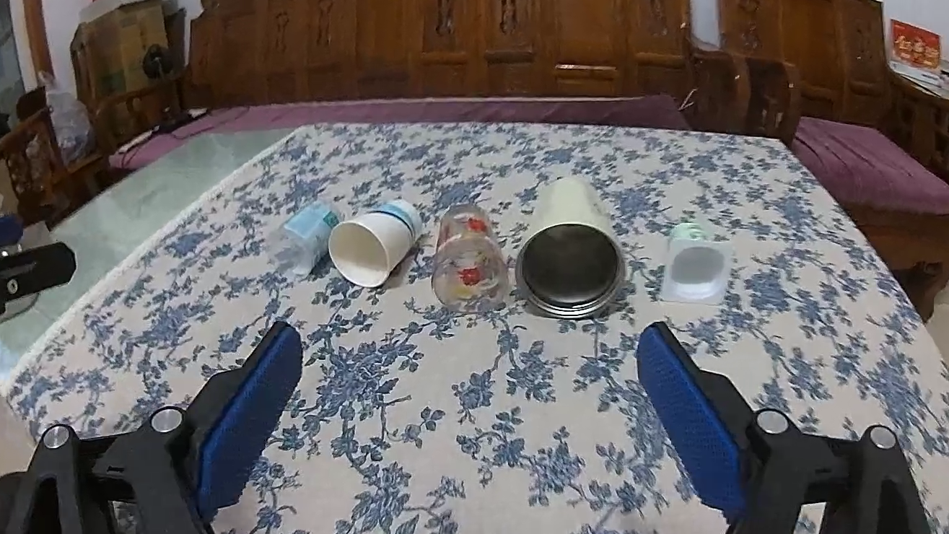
Query: Please report the distance between the lens and the small white-green cup at (694, 265). Answer in cm. A rough figure will do.
Result: 35cm
Query: Please report the distance between the lens and the white paper cup at (372, 250). Answer in cm. A rough figure will do.
Result: 41cm
Query: Please report the distance between the lens and the cream steel-lined tumbler at (571, 249). Answer in cm. A rough figure will do.
Result: 38cm
Query: Please report the distance between the lens and the carved wooden bench at (473, 40). Answer in cm. A rough figure will do.
Result: 141cm
Query: the white paper cup at (372, 250), width
Answer in cm. A rough figure will do.
Result: 6cm
Query: The length of the white paper cup at (372, 250) is what? Answer in cm. A rough figure will do.
Result: 10cm
